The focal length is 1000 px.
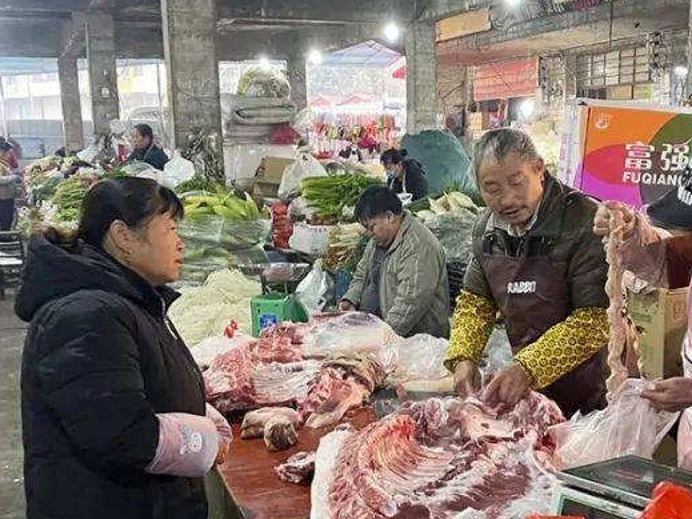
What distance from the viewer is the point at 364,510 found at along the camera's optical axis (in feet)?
9.61

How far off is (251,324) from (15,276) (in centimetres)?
917

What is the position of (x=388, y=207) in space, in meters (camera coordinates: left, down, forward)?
(-0.23, -0.27, 5.34)

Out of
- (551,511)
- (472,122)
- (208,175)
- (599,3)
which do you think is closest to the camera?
(551,511)

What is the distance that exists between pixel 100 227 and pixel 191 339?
3.78 metres

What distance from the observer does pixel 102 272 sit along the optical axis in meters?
2.66

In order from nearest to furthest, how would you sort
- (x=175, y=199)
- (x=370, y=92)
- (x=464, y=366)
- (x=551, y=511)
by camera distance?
(x=551, y=511), (x=175, y=199), (x=464, y=366), (x=370, y=92)

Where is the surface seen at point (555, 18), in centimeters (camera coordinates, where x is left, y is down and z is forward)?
(-389, -443, 1875)

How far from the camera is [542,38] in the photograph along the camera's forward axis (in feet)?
67.5

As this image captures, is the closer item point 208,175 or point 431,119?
point 208,175

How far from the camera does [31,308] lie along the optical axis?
2693 millimetres

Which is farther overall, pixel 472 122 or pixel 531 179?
pixel 472 122

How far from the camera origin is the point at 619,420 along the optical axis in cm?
313

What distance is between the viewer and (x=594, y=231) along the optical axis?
3676 mm

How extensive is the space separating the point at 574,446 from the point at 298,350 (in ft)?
7.26

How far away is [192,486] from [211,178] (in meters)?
8.17

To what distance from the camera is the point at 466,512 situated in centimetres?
260

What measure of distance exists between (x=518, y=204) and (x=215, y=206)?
5.67m

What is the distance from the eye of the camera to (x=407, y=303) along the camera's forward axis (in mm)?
5347

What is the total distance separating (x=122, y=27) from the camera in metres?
26.7

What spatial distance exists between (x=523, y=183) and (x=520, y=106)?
70.1ft

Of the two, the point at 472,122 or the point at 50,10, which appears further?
the point at 472,122

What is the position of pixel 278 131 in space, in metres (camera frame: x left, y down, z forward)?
(0.86, -1.64, 13.32)
